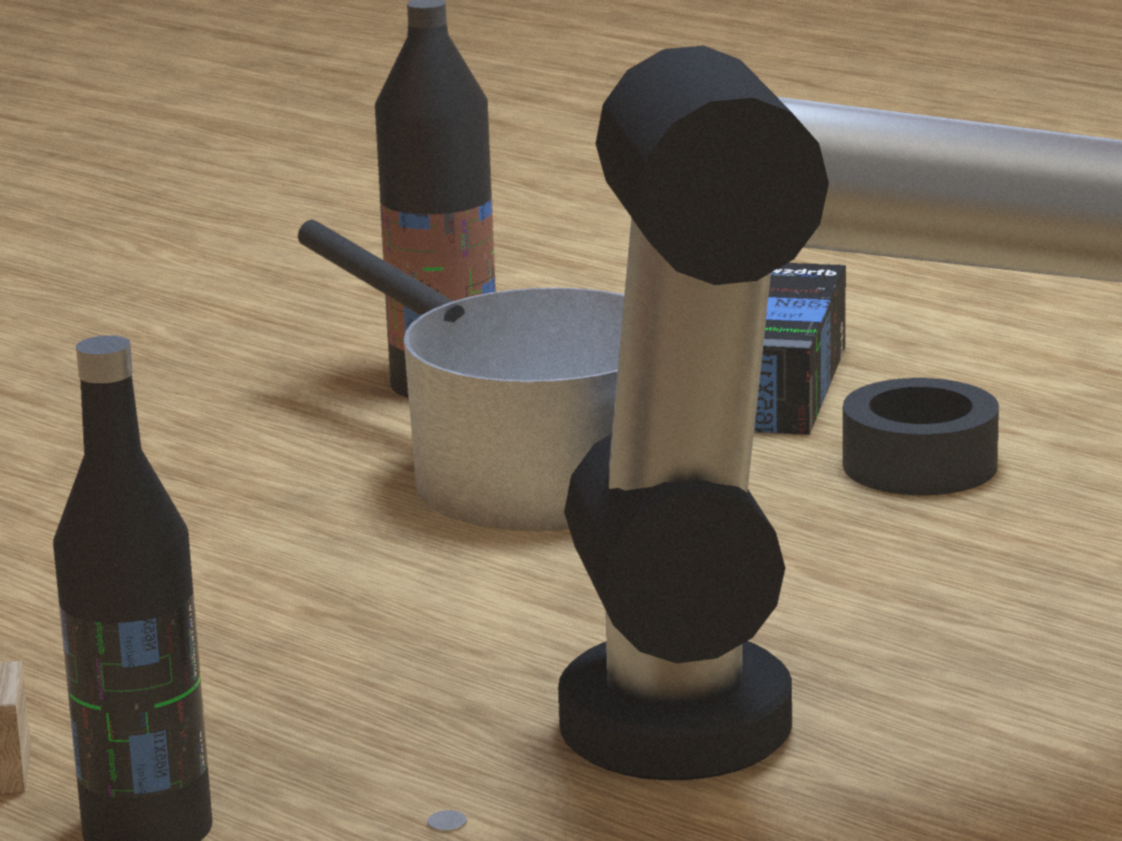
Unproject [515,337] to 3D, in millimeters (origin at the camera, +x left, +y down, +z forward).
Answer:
(34, -63, 2325)

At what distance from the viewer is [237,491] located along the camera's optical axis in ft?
7.425

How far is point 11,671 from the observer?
1855mm

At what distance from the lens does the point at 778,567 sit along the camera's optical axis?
179.5 centimetres

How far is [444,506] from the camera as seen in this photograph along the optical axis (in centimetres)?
220.6

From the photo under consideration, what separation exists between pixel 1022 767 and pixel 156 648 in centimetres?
52.0

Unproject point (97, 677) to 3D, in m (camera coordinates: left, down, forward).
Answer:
(0.260, 0.144, 1.717)

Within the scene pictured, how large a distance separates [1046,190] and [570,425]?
484 millimetres

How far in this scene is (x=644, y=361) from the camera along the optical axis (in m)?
1.770

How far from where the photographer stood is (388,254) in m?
2.398

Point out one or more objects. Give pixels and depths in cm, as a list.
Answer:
- bottle [433,174]: 235.1 cm
- box [800,345]: 230.7 cm

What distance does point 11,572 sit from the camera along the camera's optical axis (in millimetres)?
2139

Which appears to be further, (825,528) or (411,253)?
(411,253)

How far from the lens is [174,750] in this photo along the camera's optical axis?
5.713 ft

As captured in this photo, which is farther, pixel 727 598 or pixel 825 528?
pixel 825 528

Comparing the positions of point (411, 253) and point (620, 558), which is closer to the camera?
point (620, 558)

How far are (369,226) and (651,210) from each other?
1.170 meters

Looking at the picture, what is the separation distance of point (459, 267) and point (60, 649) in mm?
518
